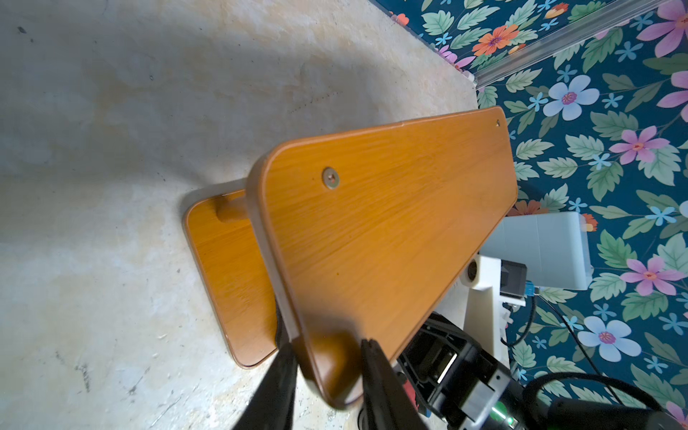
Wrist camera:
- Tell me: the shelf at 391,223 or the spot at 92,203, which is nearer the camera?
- the shelf at 391,223
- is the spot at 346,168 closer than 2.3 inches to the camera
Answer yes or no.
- no
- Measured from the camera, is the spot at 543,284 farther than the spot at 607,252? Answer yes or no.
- no
